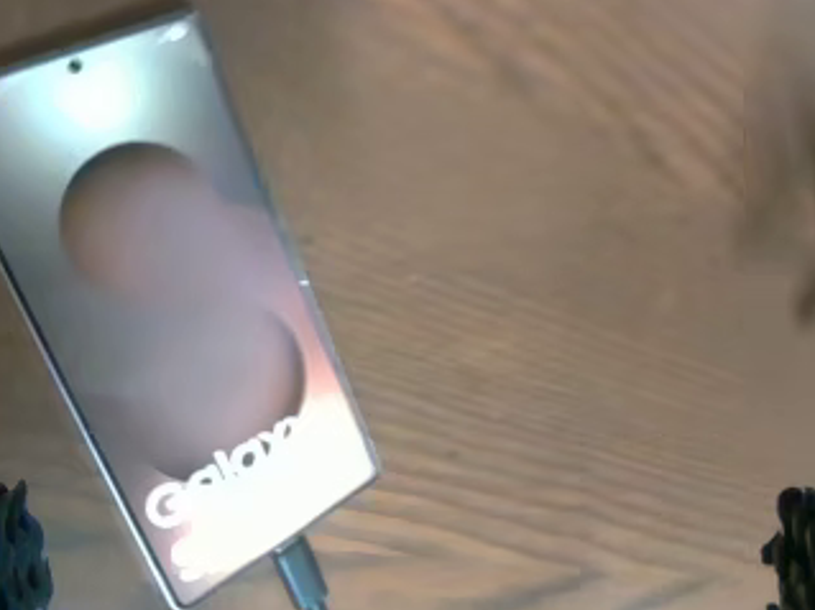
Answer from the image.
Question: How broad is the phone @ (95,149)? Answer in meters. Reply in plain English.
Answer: A grasp on the phone @ (95,149) requires a jaw opening of about 0.077 meters.

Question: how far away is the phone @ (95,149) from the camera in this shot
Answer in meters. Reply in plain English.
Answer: Looking through the camera, the phone @ (95,149) is about 0.229 meters away.

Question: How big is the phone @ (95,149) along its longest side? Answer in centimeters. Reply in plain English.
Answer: The true length of the phone @ (95,149), not its pixel size, is 16.1 centimeters.

